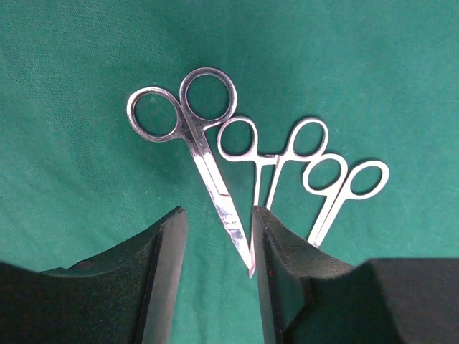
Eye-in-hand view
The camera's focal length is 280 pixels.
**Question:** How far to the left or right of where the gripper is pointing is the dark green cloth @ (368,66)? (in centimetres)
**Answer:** Right by 7.3 cm

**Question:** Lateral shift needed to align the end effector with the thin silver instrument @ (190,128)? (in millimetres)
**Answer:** Left by 13 mm

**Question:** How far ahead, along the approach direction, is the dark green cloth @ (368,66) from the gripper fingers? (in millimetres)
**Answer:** 43 mm

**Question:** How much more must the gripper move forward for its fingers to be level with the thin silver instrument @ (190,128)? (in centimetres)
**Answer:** 2.6 cm

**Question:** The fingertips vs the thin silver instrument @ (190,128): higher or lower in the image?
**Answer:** Lower

